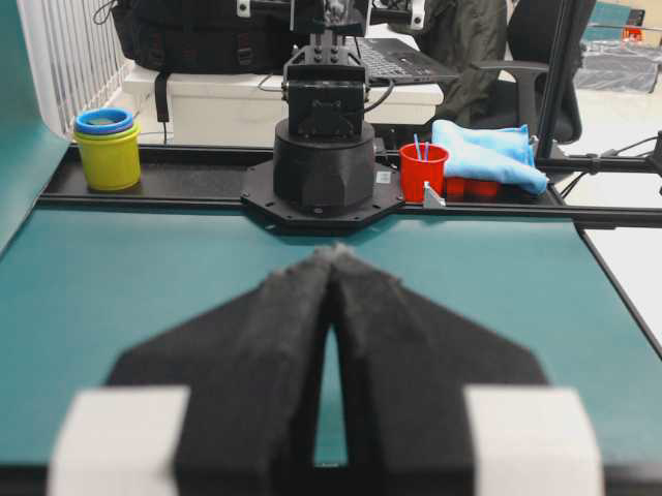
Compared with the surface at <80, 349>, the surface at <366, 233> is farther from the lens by 19.5 centimetres.
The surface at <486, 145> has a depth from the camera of 97.2 centimetres.
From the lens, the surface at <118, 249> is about 74.5 centimetres away.
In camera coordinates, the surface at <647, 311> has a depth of 66.4 centimetres.
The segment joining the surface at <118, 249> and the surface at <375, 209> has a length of 30.5 centimetres.
